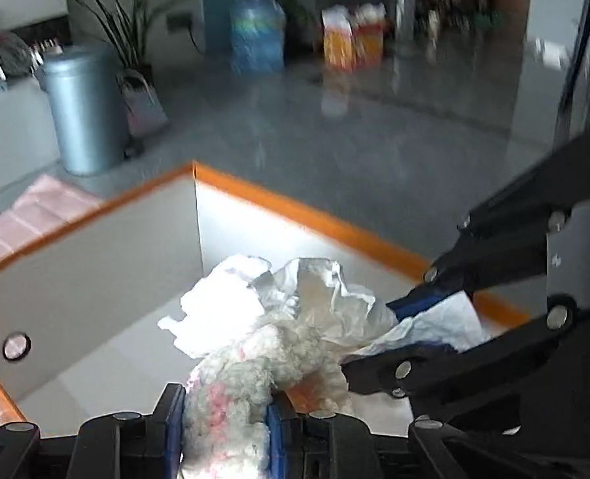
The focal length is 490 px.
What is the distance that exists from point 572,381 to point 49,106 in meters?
1.689

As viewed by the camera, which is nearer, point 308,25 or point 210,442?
point 210,442

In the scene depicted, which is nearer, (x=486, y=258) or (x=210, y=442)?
(x=210, y=442)

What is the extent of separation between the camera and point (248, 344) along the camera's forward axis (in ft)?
0.428

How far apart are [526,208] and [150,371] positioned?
0.261m

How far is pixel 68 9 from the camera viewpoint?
1608 mm

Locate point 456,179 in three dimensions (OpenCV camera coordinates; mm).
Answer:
(541, -204, 1555)

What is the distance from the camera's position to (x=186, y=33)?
7.132ft

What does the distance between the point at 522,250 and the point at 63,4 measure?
1936mm

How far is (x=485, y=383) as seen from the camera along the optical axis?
5.18 inches

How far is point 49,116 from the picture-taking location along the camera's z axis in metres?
1.469

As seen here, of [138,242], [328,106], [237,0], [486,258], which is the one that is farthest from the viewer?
[237,0]

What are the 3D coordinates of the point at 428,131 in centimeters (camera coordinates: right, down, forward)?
(53.7, -43.2, 187.0)

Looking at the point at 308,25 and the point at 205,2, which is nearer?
the point at 205,2

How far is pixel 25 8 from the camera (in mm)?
1451

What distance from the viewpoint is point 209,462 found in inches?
4.20

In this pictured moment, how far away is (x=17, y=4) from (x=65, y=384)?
1.696m

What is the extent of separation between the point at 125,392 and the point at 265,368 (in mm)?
216

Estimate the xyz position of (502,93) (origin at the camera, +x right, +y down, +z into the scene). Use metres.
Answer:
(1.150, -0.803, 2.421)

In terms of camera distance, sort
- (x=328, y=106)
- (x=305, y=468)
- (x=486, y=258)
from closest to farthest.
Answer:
1. (x=305, y=468)
2. (x=486, y=258)
3. (x=328, y=106)

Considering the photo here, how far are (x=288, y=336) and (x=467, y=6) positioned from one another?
5.355 meters

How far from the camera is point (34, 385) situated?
0.957 ft

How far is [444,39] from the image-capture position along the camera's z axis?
3499 millimetres
